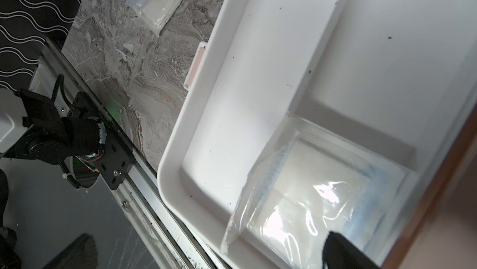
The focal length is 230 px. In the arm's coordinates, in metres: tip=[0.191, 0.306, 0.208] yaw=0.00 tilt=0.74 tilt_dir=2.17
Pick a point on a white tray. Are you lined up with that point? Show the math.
White tray: pixel (365, 29)
Where the gripper would land if lowered straight down: (271, 202)
Offset right in the picture ~ 0.068 m
Offset up in the picture ~ 0.112 m
Picture right, in the arm's axes = (cos(yaw), sin(yaw)) = (cos(0.00), sin(0.00)) = (1.000, 0.000)
Picture up, in the arm's axes = (-sin(yaw), cos(yaw)) = (0.000, 1.000)
Move = offset right * picture right + offset up * picture up = 0.068 * (1.000, 0.000) + 0.112 * (0.000, 1.000) = (0.068, 0.112) m
Goal = tip + move = (0.191, 0.306) + (0.068, 0.112) = (0.259, 0.418) m
Length of the move = sqrt(0.068**2 + 0.112**2) = 0.131 m
Lined up (within 0.02 m)? 0.131 >= 0.02, so no
